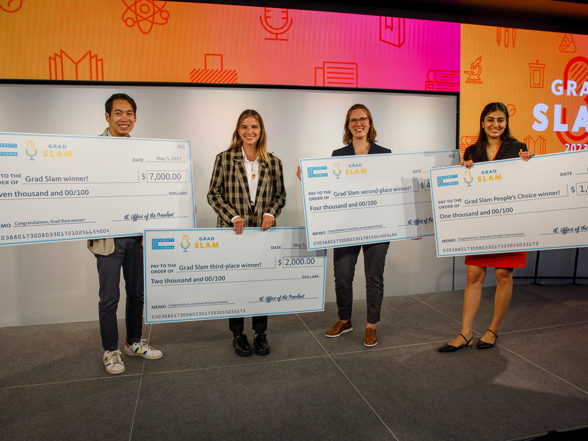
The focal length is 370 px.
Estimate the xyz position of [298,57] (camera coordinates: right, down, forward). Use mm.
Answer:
(39, -1458, 3322)

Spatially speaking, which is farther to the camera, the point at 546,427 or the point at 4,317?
the point at 4,317

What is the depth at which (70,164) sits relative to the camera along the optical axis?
83.0 inches

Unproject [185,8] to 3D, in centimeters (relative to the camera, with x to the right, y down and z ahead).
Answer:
(-90, -175, 310)

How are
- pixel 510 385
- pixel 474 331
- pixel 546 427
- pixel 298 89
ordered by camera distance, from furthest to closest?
pixel 298 89 → pixel 474 331 → pixel 510 385 → pixel 546 427

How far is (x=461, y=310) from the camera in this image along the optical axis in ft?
10.6

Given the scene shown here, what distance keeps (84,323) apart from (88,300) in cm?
19

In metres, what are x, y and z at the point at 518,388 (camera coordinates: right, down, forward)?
(1.22, 0.91, 1.99)

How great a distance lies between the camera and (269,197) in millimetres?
2360

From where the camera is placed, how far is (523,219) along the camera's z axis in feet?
7.56

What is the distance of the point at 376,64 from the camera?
3459mm

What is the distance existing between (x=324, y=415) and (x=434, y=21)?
3579 mm

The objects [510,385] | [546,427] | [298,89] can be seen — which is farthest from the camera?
[298,89]

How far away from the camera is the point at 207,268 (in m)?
2.25

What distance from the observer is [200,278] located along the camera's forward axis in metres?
2.25

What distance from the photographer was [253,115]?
227 centimetres

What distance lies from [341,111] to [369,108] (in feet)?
0.91

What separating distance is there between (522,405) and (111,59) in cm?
363

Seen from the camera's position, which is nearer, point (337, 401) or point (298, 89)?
point (337, 401)

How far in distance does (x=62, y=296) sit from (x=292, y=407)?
91.7 inches

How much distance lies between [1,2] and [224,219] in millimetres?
2524

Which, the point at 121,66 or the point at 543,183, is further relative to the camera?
the point at 121,66

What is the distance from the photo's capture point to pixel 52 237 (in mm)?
2104
